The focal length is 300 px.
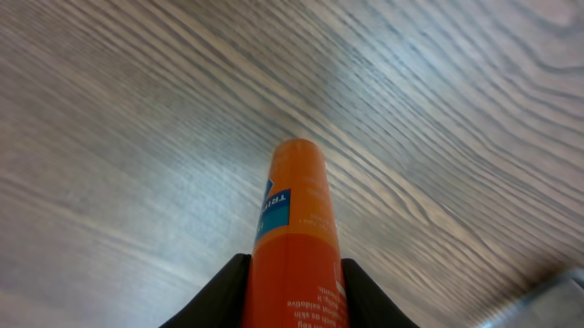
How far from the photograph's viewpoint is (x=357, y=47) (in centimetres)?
16.2

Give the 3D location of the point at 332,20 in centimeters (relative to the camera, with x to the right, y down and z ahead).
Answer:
(2.1, -7.6, 15.6)

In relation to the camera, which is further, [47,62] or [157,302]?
[157,302]

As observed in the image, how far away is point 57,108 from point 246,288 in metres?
0.181

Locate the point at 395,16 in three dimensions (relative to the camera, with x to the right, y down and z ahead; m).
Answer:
(0.054, -0.078, 0.154)

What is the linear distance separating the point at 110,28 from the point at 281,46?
0.094 metres

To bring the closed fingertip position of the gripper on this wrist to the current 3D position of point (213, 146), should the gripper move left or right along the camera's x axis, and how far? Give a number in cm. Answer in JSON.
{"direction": "left", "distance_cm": 5.0}

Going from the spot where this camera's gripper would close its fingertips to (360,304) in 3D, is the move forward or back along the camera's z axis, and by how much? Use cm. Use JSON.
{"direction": "back", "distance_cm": 2.9}

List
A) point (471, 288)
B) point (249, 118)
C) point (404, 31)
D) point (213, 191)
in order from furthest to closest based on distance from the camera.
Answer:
point (471, 288), point (213, 191), point (249, 118), point (404, 31)

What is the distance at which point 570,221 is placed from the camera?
0.678ft

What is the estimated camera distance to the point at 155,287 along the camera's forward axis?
0.246 meters

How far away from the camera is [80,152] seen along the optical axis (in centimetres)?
19.4

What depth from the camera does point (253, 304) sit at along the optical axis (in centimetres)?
6.9

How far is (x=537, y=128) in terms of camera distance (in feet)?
0.584

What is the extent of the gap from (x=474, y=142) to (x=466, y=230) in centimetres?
6.9

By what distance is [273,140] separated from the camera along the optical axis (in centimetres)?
18.7

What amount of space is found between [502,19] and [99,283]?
1.104ft

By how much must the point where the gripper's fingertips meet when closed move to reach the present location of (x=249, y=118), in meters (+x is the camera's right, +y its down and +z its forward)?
(-0.026, -0.062, 0.085)

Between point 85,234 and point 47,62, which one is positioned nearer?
point 47,62

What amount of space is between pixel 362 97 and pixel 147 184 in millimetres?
153

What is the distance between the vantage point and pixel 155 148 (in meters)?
0.191

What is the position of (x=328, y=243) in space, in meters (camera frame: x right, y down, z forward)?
(0.010, 0.023, 0.086)

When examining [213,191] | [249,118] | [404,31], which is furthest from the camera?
[213,191]

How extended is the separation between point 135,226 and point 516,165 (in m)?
0.267

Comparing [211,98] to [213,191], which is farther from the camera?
[213,191]

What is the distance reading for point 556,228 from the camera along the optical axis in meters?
0.209

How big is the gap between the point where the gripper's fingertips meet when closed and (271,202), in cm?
2.3
